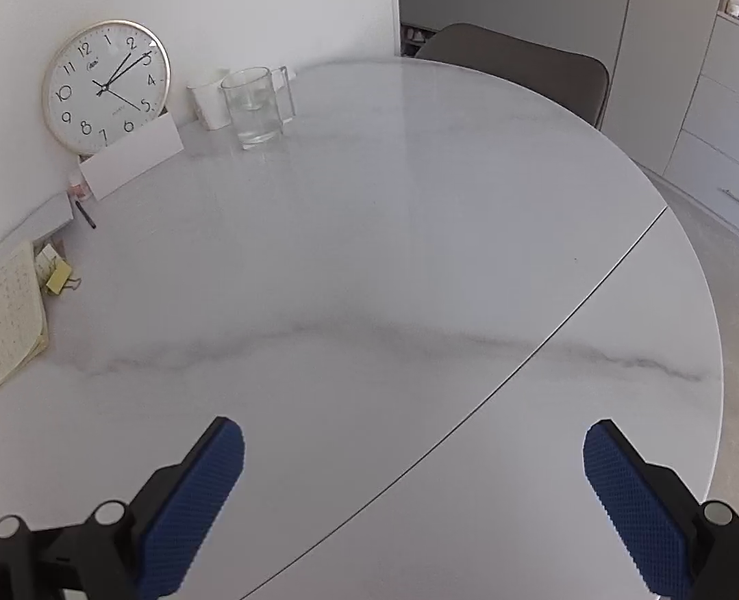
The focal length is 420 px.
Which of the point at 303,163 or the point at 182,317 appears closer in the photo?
the point at 182,317

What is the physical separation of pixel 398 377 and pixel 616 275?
10.94 inches

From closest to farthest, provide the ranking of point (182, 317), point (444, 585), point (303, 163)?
point (444, 585), point (182, 317), point (303, 163)

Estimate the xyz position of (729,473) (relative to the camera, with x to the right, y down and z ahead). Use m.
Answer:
(1.076, 0.526, 0.849)

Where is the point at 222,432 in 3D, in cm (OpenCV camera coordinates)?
(-4.0, 3.5, 10.4)

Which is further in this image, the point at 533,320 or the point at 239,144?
the point at 239,144

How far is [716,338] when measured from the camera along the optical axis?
357mm

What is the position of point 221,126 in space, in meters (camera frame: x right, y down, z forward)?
(-0.290, -0.332, 0.732)

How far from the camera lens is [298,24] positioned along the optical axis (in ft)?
2.59

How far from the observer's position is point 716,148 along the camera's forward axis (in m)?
1.30

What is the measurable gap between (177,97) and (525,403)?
80.9 centimetres

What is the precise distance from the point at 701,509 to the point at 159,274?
1.854 feet

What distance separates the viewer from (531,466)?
314mm

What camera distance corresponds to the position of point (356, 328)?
420mm

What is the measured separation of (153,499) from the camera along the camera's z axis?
0.07 m

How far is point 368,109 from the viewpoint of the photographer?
70.3 centimetres

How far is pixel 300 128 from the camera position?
0.68m

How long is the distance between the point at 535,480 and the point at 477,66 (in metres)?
0.83

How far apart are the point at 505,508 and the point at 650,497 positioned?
26.5 cm

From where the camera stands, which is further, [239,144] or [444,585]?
[239,144]

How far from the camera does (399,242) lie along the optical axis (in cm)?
48.7

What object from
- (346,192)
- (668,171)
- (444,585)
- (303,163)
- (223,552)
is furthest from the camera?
(668,171)

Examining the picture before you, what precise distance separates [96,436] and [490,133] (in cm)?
68.7
